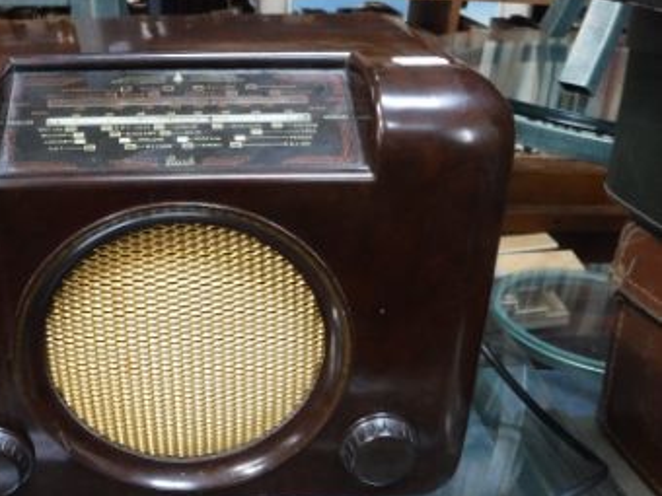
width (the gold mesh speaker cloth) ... 14.4 centimeters
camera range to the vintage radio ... 68.4 centimeters
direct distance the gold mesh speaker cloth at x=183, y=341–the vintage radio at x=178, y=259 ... 4.6 centimeters
